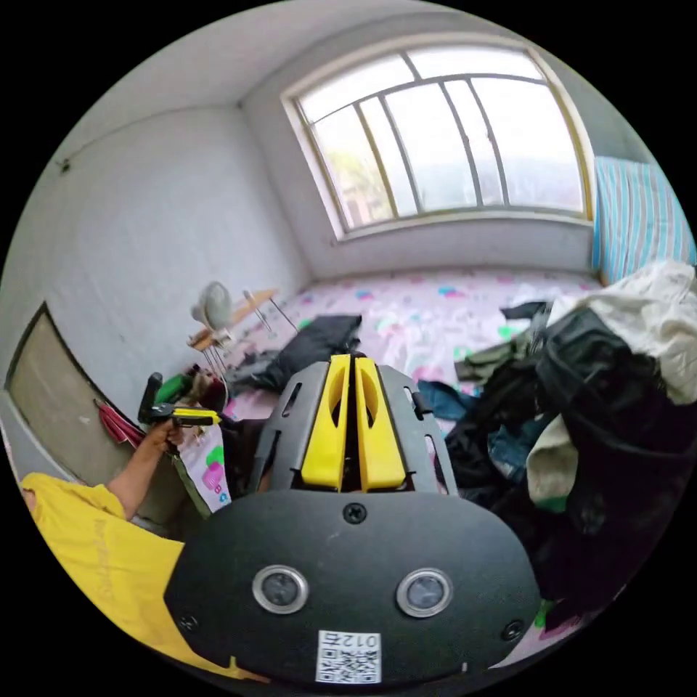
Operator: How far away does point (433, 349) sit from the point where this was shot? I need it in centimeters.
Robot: 96.1 centimeters.
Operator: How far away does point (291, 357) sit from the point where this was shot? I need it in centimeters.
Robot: 109.1 centimeters.
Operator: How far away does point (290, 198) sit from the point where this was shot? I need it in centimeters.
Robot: 187.3 centimeters.
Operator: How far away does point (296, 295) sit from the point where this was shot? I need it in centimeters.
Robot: 237.5 centimeters.
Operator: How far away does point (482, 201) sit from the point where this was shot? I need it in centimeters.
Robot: 127.7 centimeters.
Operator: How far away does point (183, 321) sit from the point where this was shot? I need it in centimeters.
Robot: 136.8 centimeters.
